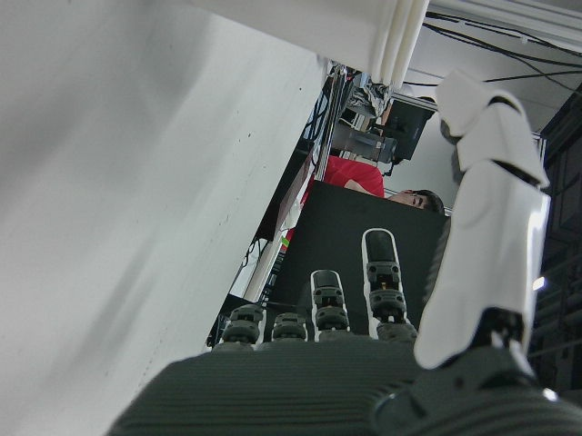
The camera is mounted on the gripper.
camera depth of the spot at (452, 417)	7.1 cm
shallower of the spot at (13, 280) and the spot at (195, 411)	the spot at (195, 411)
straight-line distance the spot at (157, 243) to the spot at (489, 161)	21.9 cm
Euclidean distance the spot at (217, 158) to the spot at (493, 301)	26.4 cm
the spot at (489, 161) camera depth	9.0 cm
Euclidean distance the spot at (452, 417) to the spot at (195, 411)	4.7 cm
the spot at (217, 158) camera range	31.7 cm
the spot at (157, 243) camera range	26.7 cm
